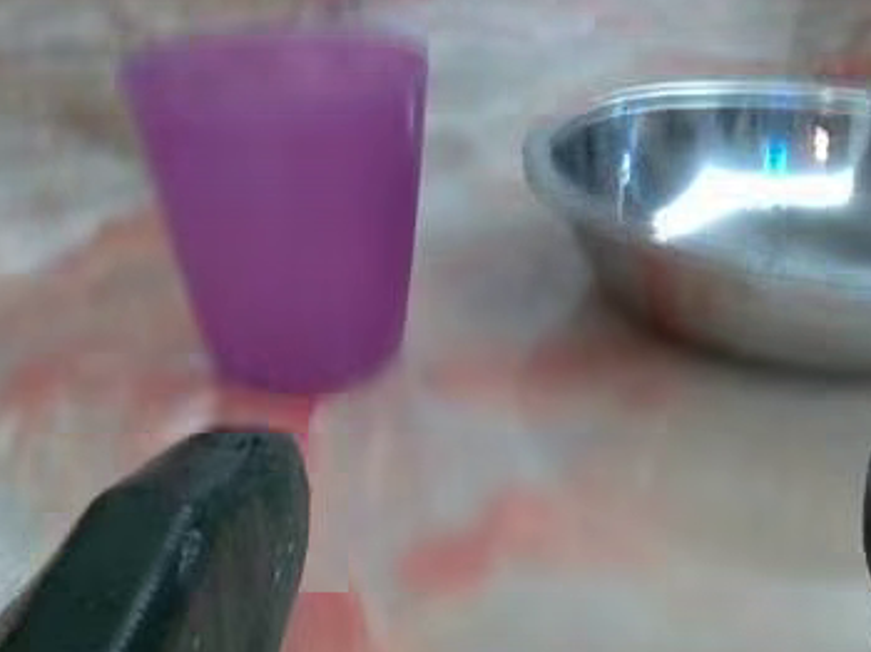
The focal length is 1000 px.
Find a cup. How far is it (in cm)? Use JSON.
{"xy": [279, 197], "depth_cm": 23.5}
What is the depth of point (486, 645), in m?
0.195
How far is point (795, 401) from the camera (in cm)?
27.1
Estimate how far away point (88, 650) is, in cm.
6.1
